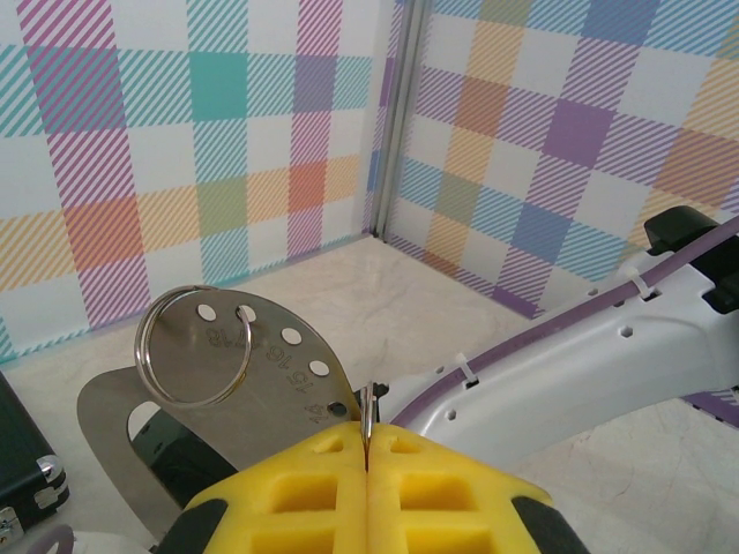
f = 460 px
Question: What distance separates the spot at (x=711, y=270) from the spot at (x=32, y=356) (meters)? Use a full sentence.
Answer: The spot at (x=32, y=356) lies at a distance from the spot at (x=711, y=270) of about 0.686 m.

Question: 0.1 m — is the spot at (x=582, y=386) closer than that to the camera?
Answer: no

Question: Give me the depth of the spot at (x=32, y=164). Answer in meters. Use a full sentence.
Answer: In this image, the depth of the spot at (x=32, y=164) is roughly 0.497 m.

Question: in the picture how much farther away the spot at (x=218, y=234) is than the spot at (x=99, y=259)
Answer in meters. Use a full sentence.
Answer: Subtracting the depth of the spot at (x=99, y=259) from that of the spot at (x=218, y=234) gives 0.128 m.

Question: For the log: distance between the spot at (x=32, y=164) and the spot at (x=582, y=386) (meters)? Use a full sentence.
Answer: The spot at (x=32, y=164) and the spot at (x=582, y=386) are 0.577 m apart.

